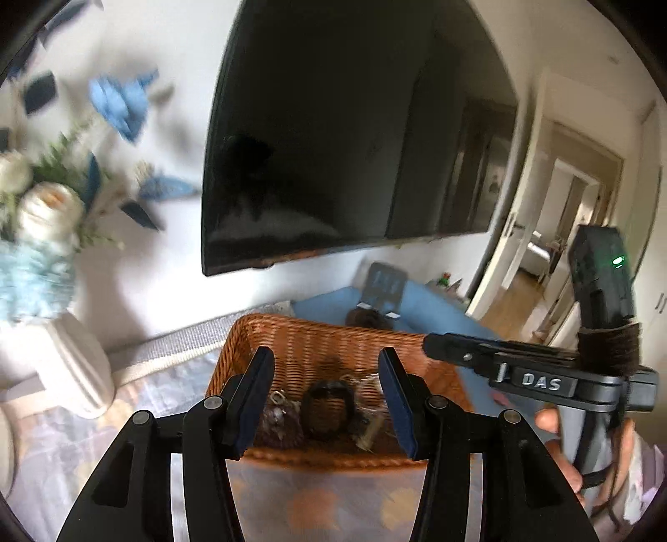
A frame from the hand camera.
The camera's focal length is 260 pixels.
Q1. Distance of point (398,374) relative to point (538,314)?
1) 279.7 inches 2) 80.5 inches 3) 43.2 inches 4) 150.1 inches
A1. 4

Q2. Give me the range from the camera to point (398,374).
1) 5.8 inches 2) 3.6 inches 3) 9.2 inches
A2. 2

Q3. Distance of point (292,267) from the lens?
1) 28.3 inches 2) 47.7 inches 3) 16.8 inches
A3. 3

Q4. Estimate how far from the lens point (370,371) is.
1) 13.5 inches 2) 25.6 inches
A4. 1

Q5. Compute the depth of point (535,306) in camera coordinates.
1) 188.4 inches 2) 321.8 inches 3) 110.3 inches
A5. 3

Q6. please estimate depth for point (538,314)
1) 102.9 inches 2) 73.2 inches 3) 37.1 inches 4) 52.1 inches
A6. 1

